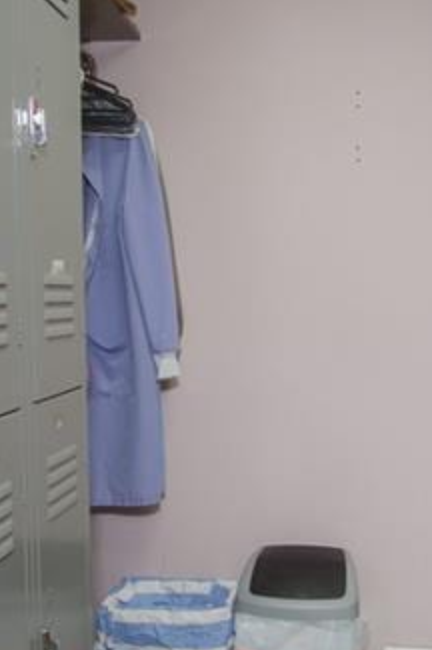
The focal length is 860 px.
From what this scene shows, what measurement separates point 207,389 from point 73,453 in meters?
0.98

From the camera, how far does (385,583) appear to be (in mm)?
2660

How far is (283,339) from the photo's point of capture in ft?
8.84

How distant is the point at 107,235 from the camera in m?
2.60

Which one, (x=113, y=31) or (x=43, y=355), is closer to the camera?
(x=43, y=355)

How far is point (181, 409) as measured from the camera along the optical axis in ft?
9.01

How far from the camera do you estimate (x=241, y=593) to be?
249 centimetres

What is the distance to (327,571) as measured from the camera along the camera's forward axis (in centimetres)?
249

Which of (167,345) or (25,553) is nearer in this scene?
(25,553)

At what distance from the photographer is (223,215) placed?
2707 millimetres

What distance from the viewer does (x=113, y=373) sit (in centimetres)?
263

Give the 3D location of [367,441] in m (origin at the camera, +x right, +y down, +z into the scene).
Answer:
(0.48, 0.37, 2.66)

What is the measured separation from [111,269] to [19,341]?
1.09 meters

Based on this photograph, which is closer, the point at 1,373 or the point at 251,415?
the point at 1,373

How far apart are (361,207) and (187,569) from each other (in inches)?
50.4

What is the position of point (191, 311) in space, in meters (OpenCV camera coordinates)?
(-0.07, -0.04, 2.73)

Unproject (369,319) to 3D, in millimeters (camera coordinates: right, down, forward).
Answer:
(482, -16, 2655)

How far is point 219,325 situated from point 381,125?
793 mm

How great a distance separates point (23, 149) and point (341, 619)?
1549mm

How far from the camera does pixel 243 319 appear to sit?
2.71m

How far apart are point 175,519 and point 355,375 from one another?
742 millimetres
